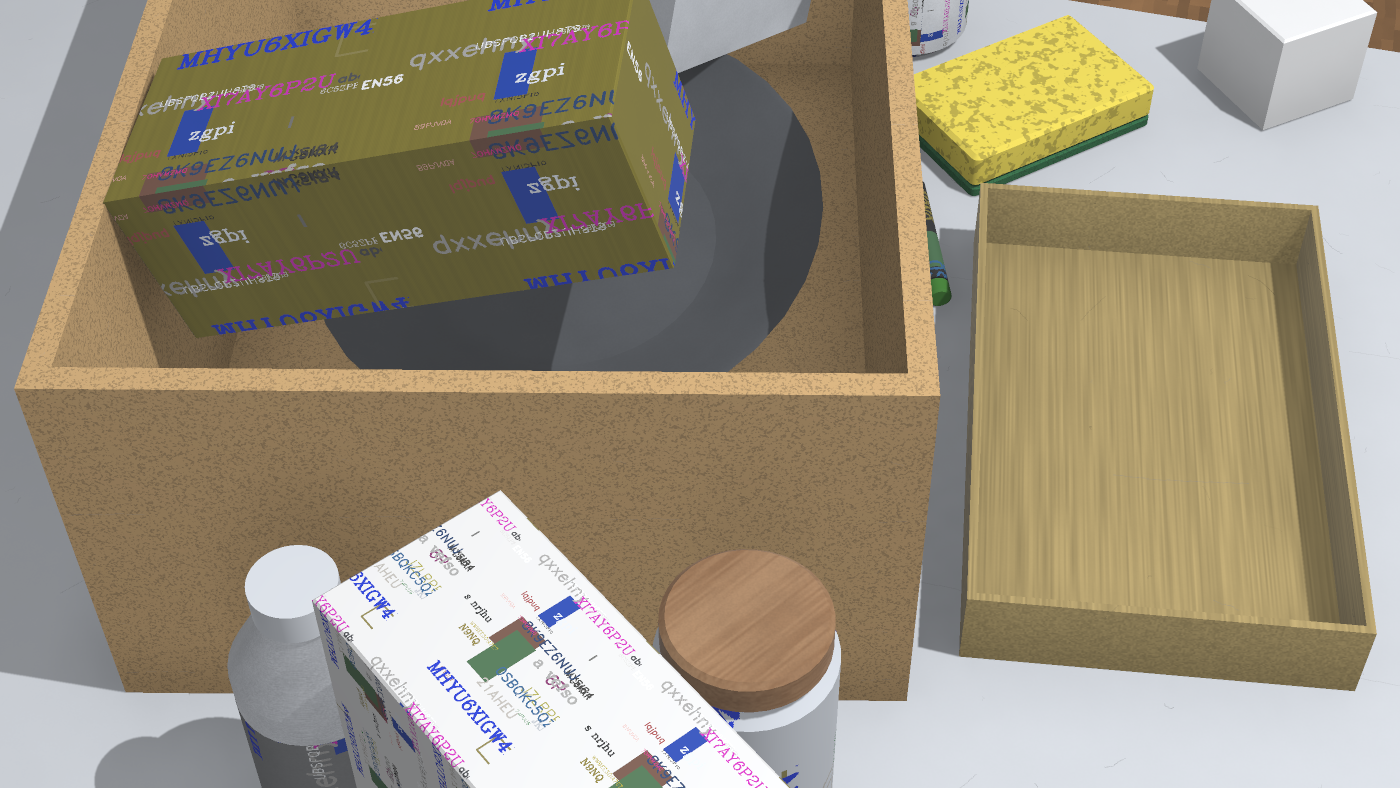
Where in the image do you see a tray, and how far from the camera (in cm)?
(1159, 442), 86.9 cm

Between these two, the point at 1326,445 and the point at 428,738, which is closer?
the point at 428,738

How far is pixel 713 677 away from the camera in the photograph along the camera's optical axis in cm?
62.3

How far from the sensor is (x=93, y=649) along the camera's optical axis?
2.636 feet

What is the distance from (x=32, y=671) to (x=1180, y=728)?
0.44 metres

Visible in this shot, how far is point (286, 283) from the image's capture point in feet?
2.46

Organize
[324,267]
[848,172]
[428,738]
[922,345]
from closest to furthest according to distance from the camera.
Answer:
1. [428,738]
2. [922,345]
3. [324,267]
4. [848,172]

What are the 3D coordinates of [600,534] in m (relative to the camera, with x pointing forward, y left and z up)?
(0.714, 0.035, -0.049)

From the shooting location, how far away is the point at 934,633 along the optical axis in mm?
805

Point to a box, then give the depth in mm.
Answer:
(408, 162), 698 mm

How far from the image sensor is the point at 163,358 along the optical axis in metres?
0.80

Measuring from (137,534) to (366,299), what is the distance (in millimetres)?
117

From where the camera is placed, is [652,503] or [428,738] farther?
[652,503]

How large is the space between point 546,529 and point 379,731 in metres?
0.15

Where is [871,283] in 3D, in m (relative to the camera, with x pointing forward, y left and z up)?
(0.861, -0.072, 0.046)

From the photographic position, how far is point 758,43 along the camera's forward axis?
1.04 metres

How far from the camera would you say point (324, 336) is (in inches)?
36.10

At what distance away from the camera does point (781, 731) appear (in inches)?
25.02
